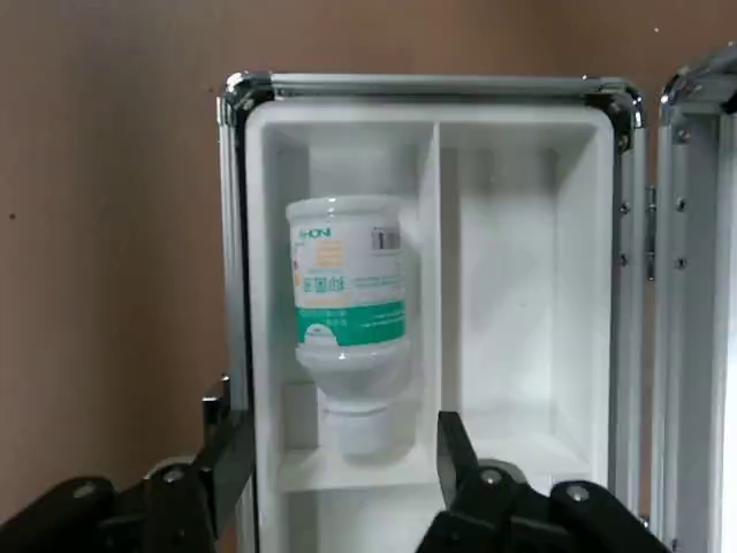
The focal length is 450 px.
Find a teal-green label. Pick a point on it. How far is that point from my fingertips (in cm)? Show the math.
Where the fingertips would meet: at (346, 427), depth: about 15.6 cm
Teal-green label: at (362, 325), depth: about 16.1 cm
Ahead = object depth - fingertip depth = 16.1 - 15.6 = 0.5 cm
Right of the fingertips: about 0.5 cm
Down from the fingertips: about -3.5 cm
Distance = sqrt(ahead^2 + right^2 + down^2) = sqrt(0.5^2 + 0.5^2 + (-3.5)^2) = 3.6 cm
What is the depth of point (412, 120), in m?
0.17
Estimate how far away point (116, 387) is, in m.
0.28
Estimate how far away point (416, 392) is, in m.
0.20
